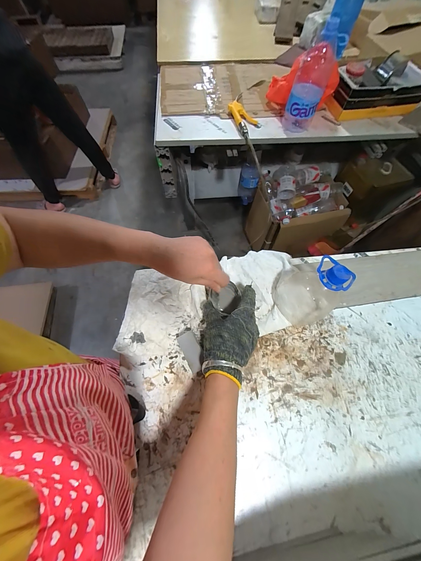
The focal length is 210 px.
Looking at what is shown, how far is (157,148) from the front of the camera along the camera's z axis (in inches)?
30.19

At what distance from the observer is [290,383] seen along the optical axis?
36.9 cm

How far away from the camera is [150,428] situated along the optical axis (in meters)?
0.336

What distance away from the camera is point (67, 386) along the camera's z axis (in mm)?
189

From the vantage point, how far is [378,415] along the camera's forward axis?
35.1 centimetres

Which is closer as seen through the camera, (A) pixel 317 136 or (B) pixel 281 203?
(A) pixel 317 136

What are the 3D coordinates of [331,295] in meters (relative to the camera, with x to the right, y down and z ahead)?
(0.263, 0.032, 0.445)

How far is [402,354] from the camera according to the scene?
0.392m

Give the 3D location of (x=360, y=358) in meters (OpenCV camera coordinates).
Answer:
(0.284, 0.147, 0.389)

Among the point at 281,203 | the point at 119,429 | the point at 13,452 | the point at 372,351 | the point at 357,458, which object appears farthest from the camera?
the point at 281,203

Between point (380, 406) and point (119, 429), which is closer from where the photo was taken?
point (119, 429)

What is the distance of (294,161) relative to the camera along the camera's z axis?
1213 mm

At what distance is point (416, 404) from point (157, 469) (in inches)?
17.74

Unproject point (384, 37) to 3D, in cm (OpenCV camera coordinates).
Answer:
(79.4, -110.9, 93.6)

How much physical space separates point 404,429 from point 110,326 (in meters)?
1.420

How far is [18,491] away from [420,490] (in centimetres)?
50.9

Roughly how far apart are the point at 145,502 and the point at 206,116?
42.62 inches

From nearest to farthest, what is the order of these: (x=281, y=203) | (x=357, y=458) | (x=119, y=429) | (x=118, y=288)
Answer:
1. (x=119, y=429)
2. (x=357, y=458)
3. (x=281, y=203)
4. (x=118, y=288)

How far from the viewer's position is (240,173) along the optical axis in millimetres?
1208

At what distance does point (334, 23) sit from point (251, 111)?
0.337 meters

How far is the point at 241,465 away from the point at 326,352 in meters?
0.242

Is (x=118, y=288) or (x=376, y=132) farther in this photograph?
(x=118, y=288)

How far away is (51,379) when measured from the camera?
179 mm
